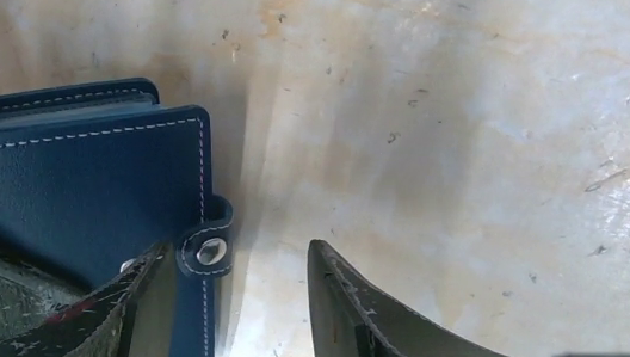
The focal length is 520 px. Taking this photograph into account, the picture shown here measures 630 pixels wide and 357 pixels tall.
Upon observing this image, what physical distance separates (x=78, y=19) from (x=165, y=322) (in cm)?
11.8

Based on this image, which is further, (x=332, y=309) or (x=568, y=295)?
(x=568, y=295)

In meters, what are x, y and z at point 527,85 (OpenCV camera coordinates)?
(0.054, -0.024, 0.138)

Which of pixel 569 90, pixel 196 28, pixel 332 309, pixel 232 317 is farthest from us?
pixel 232 317

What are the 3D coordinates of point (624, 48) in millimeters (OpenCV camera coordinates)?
(72, -31, 130)

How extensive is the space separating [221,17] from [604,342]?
0.473 ft

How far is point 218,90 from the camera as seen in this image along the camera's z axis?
16.6 centimetres

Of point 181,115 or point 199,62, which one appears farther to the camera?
point 199,62

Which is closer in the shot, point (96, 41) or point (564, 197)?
point (564, 197)

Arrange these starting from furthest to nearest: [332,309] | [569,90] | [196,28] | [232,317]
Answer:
[232,317], [196,28], [569,90], [332,309]

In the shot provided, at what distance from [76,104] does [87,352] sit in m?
0.10

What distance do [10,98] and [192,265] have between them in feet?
0.24

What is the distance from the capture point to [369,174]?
0.519ft

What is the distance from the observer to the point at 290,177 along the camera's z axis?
0.547 ft

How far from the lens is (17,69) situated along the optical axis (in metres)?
0.19

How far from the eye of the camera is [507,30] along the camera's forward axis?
0.14 metres

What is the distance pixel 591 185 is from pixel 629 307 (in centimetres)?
3.5

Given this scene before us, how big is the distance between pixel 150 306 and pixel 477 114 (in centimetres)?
9.7

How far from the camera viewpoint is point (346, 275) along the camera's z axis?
0.11 m

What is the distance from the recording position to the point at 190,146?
0.484ft

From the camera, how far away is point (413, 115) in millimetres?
149

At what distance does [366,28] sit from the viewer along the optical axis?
147 millimetres

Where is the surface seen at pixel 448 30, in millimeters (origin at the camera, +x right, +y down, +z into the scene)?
(34, -39, 140)
